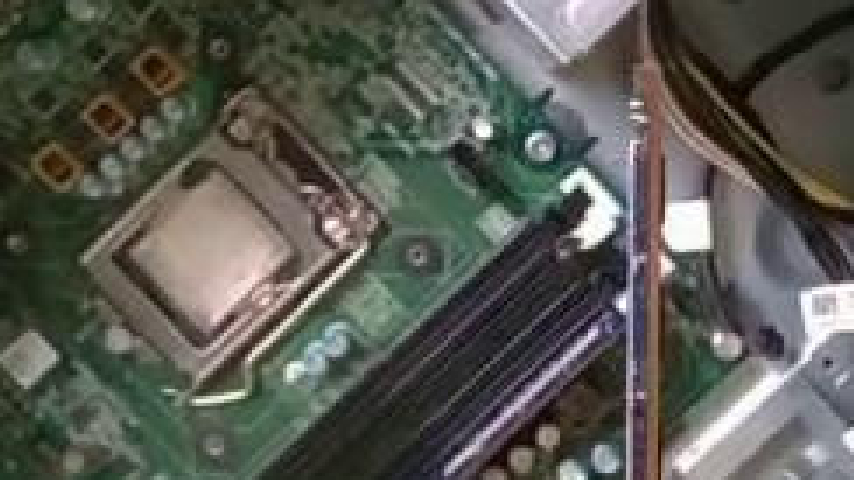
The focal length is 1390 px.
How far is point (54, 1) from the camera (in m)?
0.362
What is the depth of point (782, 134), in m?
0.374
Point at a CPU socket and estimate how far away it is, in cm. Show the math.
Pixel: (246, 232)
Opposite edges: (141, 334), (319, 156)
Size in the image = √((319 − 141)² + (334 − 156)²) = 252 px
True size ≈ 6.6 cm
Distance from the camera = focal length × true size / size in the image = 1390 × 6.6 / 252 = 36.4 cm
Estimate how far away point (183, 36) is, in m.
0.362
